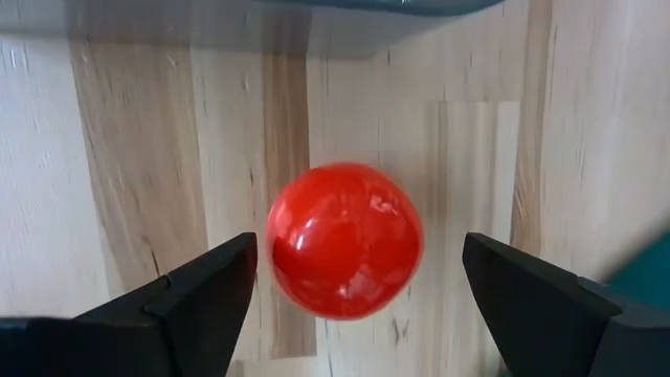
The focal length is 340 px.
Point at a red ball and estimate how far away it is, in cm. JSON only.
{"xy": [345, 242], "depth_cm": 10.4}
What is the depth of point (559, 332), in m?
0.07
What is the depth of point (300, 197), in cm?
11.2
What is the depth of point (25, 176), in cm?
13.4
